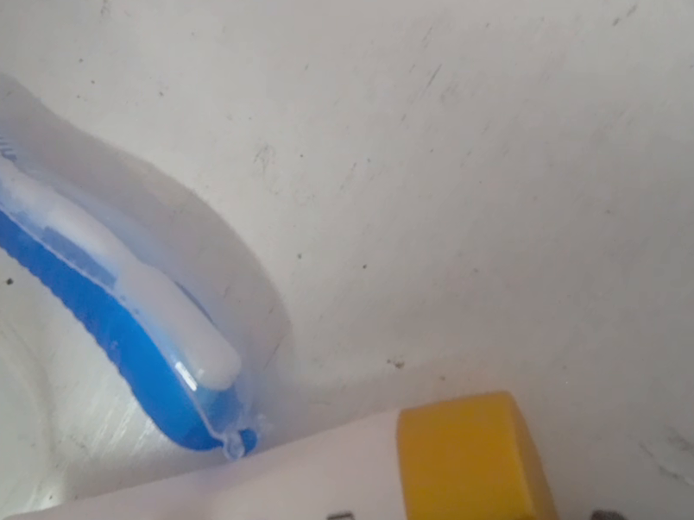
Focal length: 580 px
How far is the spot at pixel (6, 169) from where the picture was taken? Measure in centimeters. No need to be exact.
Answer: 12cm
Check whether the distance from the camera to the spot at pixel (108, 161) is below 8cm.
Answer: No
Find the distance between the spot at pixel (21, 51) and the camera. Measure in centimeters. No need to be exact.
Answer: 14cm
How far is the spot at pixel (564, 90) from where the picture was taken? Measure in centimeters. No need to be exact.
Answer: 10cm
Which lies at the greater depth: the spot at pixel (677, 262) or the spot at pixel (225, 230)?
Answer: The spot at pixel (225, 230)
